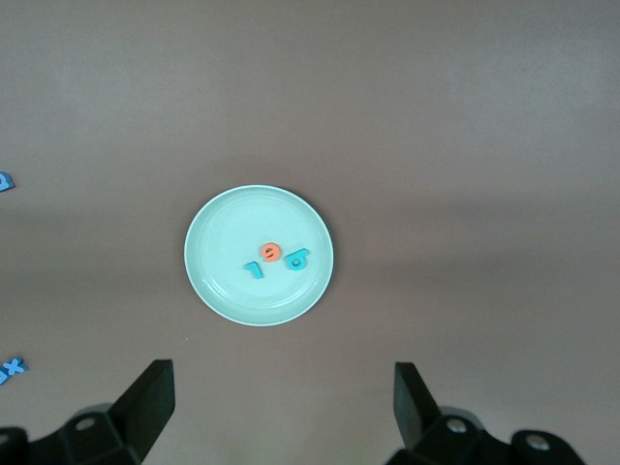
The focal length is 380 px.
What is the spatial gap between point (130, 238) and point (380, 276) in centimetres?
35.6

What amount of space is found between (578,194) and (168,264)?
580 millimetres

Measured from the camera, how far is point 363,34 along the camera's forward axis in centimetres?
45.6

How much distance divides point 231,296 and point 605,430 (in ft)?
2.129

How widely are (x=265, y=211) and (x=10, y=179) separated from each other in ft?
1.122

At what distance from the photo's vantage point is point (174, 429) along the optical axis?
0.606 metres

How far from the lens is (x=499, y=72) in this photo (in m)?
0.469

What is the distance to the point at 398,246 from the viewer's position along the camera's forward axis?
52.8 centimetres

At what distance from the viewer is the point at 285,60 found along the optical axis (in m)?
0.463

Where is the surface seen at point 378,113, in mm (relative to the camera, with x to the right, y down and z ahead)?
(85, -154, 481)

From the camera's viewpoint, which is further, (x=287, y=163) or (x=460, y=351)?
(x=460, y=351)

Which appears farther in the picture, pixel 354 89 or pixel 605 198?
pixel 605 198

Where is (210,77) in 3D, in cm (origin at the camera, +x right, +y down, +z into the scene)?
(-12.7, -19.5, 46.7)

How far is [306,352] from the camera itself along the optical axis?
0.570 metres

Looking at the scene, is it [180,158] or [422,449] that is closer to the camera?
[422,449]

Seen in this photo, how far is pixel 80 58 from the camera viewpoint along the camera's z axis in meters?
0.459

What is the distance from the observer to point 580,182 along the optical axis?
0.507m
